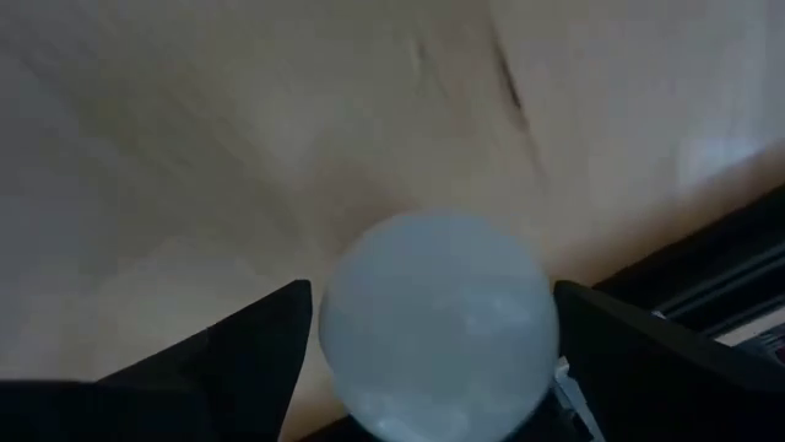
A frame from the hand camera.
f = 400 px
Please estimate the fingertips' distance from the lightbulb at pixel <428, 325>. 2.4 centimeters
